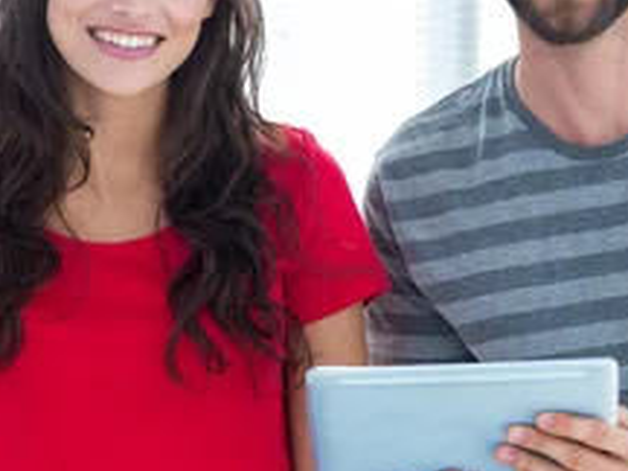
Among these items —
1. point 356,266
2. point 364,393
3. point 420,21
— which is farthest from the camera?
point 420,21

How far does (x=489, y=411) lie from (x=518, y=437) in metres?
0.04

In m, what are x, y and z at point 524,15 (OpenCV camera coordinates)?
(0.20, -0.21, 2.02)

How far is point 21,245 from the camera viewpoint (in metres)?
1.83

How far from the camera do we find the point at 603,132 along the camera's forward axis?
2.03m

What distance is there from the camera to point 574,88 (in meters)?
2.03

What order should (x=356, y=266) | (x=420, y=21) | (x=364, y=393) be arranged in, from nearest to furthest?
(x=364, y=393) → (x=356, y=266) → (x=420, y=21)

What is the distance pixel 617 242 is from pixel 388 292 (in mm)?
247

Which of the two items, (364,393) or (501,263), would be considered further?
(501,263)

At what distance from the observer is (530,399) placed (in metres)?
1.61

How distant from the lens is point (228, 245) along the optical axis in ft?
6.03

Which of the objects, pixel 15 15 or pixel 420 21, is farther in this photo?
pixel 420 21

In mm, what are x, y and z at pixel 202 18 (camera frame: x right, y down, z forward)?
(-101, -195, 1897)

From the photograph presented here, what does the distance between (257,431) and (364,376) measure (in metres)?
0.27

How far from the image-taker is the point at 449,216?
205cm

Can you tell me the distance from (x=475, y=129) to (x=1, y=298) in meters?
0.53

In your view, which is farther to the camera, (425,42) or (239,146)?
(425,42)

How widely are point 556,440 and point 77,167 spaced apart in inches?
21.1

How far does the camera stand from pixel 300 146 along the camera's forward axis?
195cm

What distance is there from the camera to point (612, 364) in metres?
1.60

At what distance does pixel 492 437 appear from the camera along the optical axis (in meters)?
1.65

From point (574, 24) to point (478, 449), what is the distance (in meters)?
0.50

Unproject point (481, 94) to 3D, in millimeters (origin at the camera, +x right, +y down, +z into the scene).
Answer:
(167, -141, 2115)
